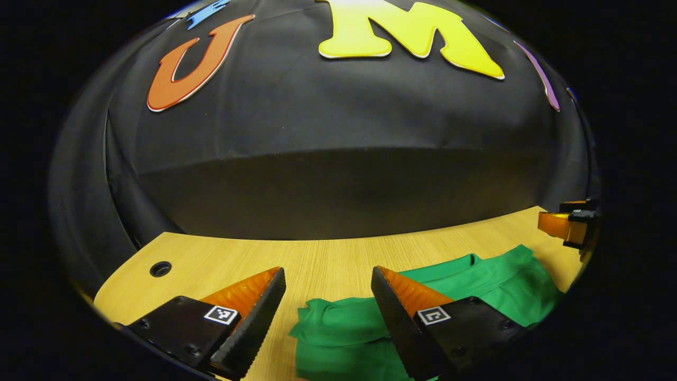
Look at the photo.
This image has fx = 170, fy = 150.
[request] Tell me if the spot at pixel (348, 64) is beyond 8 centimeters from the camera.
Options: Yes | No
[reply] Yes
